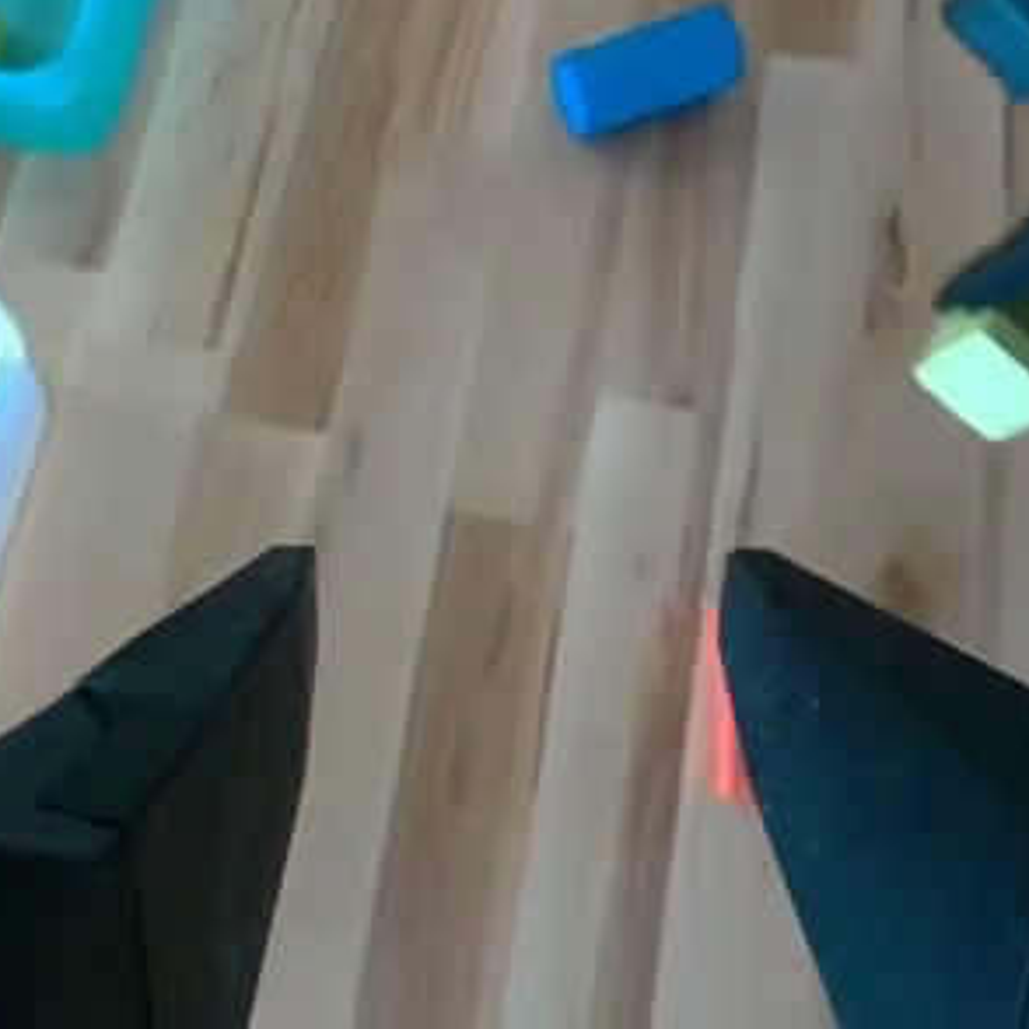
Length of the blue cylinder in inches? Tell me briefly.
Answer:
I make the blue cylinder about 2.6 inches.
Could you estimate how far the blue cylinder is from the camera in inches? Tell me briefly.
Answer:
Estimated at 15.4 inches.
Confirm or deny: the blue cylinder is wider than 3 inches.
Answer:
no
